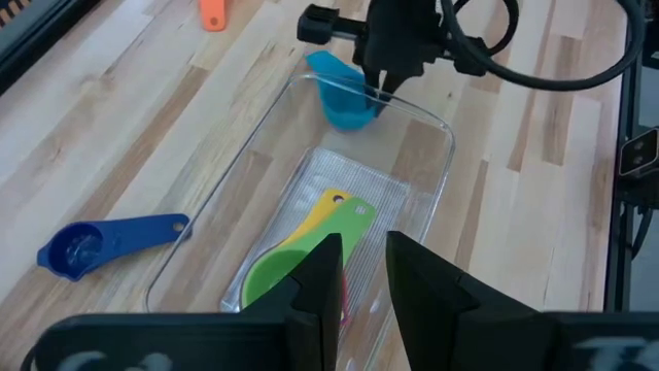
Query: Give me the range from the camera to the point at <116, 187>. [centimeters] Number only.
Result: 37.3
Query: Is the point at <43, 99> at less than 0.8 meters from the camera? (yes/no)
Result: Yes.
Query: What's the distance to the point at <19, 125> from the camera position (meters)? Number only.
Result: 0.406
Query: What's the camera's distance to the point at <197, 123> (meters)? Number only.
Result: 0.407
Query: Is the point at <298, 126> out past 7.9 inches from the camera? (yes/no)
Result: Yes.
